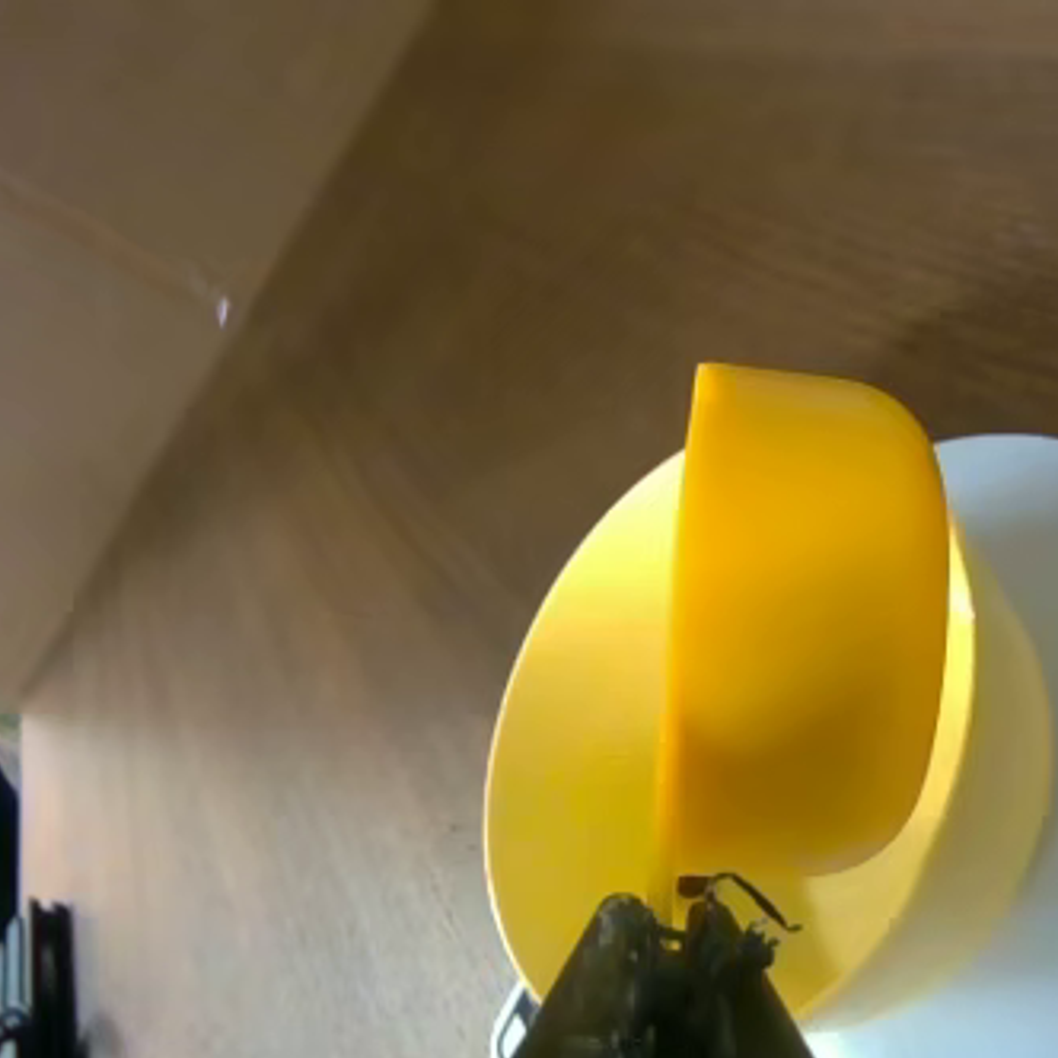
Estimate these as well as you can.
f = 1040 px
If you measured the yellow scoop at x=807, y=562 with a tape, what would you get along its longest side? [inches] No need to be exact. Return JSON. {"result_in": 2}
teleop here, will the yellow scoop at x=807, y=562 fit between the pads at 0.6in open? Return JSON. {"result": false}
